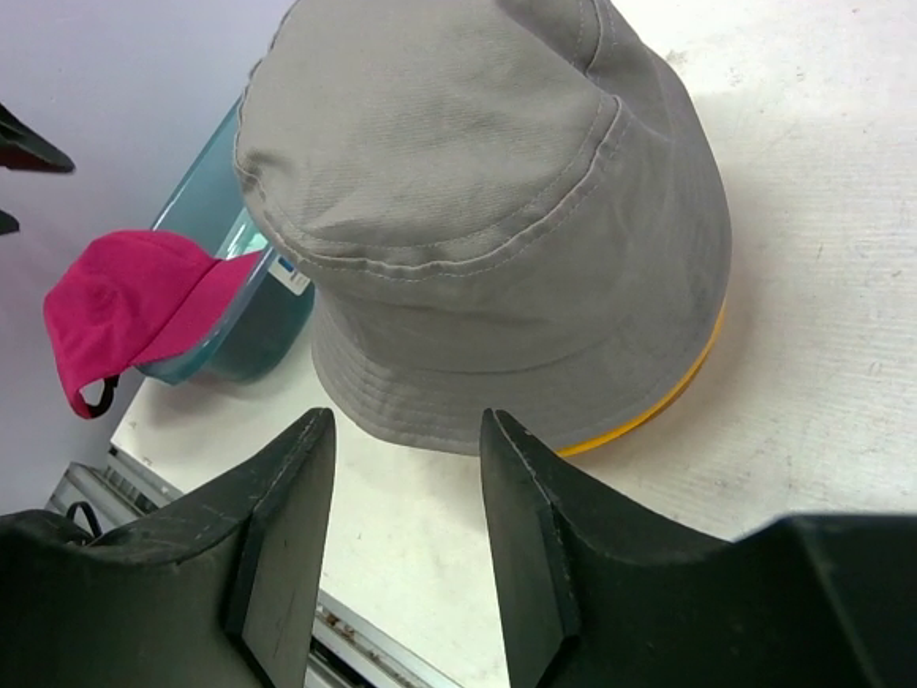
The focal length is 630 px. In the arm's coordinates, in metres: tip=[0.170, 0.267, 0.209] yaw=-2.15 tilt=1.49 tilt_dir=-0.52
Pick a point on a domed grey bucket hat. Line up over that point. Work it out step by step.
Domed grey bucket hat: at (492, 163)
Where the gripper would land: (675, 580)
Offset right in the image ≈ 0.029 m (measured parallel to the ground, though from here the point appears left of the landing spot)
Offset up in the image ≈ 0.079 m
Image right, in the arm's axes = (cos(yaw), sin(yaw)) = (cos(-2.15), sin(-2.15)) = (-0.547, -0.837)
Image up, in the arm's axes = (-sin(yaw), cos(yaw)) = (0.837, -0.547)
Move = offset right × image right + offset up × image up = 0.029 × (-0.547, -0.837) + 0.079 × (0.837, -0.547) = (0.050, -0.067) m
Target = tip + move = (0.170, 0.267) + (0.050, -0.067) = (0.220, 0.200) m
Distance to move = √(0.050² + (-0.067)²) = 0.084 m
Lined up before moving (within 0.02 m)? 0.084 ≥ 0.02, so no
